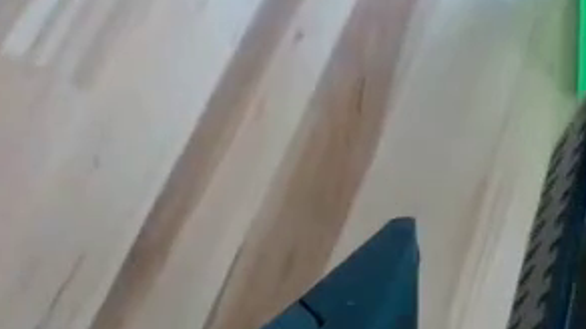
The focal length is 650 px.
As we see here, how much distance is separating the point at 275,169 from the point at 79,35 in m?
0.110

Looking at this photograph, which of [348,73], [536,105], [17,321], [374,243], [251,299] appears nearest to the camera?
[374,243]

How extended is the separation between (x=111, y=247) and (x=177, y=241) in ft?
0.092

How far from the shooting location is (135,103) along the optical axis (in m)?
0.329

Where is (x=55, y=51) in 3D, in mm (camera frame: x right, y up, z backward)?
(-105, 52, -323)

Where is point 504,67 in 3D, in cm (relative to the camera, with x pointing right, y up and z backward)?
(13.0, 6.0, -38.5)

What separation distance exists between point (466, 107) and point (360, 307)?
1.049 ft

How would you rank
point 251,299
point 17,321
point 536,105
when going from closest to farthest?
point 17,321, point 251,299, point 536,105

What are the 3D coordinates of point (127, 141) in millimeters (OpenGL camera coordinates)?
(-74, 11, -325)

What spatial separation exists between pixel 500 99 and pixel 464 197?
6.7 centimetres

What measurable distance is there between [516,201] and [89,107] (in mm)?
235

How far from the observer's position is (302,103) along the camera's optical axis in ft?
1.144

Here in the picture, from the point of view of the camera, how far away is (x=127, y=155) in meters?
0.325

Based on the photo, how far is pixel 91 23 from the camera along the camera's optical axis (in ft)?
1.077

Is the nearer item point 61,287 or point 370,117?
point 61,287

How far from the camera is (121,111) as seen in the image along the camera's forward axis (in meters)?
0.327

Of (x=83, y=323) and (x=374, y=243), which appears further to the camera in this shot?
(x=83, y=323)

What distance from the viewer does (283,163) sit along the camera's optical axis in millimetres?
343

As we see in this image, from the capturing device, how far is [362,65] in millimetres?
360

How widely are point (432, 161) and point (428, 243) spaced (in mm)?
46

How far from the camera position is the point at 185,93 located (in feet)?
1.099

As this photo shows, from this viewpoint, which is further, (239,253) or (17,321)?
(239,253)

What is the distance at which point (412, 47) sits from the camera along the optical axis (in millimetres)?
370
